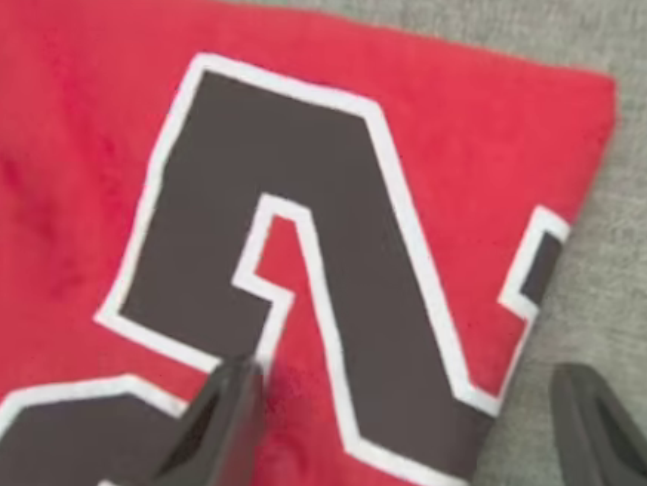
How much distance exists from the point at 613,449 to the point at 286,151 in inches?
2.45

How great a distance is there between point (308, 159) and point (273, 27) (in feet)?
0.076

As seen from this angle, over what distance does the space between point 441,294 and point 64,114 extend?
0.242 ft

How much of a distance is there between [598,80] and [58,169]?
0.287 feet

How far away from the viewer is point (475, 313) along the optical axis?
9.7cm

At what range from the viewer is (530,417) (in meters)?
0.105

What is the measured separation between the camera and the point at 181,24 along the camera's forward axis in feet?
0.408

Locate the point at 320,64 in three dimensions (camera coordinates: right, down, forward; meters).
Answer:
(0.000, -0.027, 0.114)

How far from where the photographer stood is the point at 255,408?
0.098 m

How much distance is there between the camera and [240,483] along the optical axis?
0.296 ft

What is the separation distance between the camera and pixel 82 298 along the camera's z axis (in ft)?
0.392

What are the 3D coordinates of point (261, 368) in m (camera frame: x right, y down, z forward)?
(-0.009, 0.018, 0.106)

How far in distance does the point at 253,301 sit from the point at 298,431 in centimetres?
2.0

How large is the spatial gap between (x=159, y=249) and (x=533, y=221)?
5.7 centimetres

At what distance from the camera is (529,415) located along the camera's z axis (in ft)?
0.345

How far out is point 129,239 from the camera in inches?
4.70

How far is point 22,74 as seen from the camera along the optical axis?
134 millimetres

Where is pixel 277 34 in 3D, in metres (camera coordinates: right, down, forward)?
(-0.007, -0.032, 0.117)
